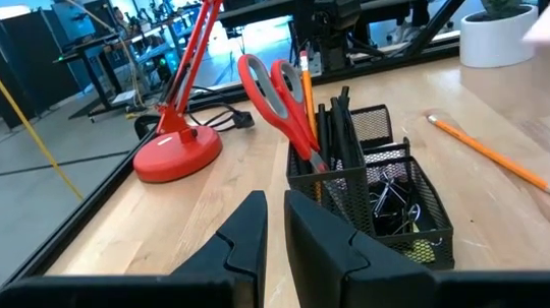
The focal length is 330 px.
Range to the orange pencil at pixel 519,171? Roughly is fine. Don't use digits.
thirty centimetres
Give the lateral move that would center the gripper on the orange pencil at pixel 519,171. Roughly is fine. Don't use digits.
right: twenty-four centimetres
